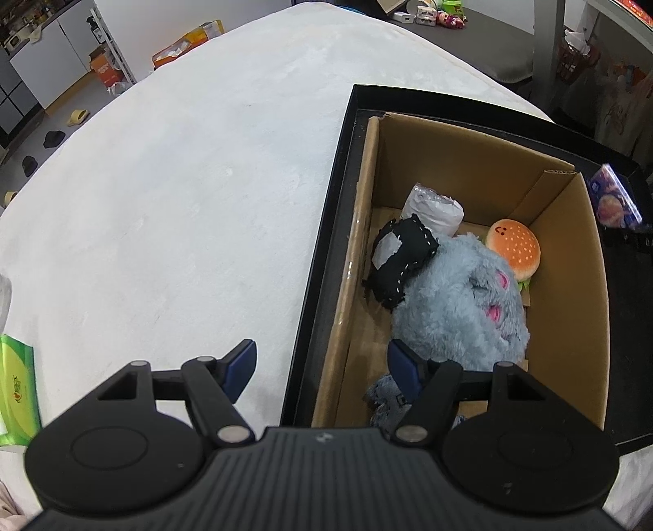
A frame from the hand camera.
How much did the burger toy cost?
I can't tell from the photo.
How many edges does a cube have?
Twelve edges
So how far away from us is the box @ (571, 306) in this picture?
The z-distance from the camera to the box @ (571, 306) is 14.5cm.
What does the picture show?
A black gripper reaches toward an open cardboard box of soft toys and other items, set in a black tray on a white-covered table.
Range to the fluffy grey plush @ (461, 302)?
The distance between the lens and the fluffy grey plush @ (461, 302) is 14.7cm.
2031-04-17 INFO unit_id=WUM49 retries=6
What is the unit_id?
WUM49
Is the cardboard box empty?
No, there are several items in it, including a fluffy grey plush.
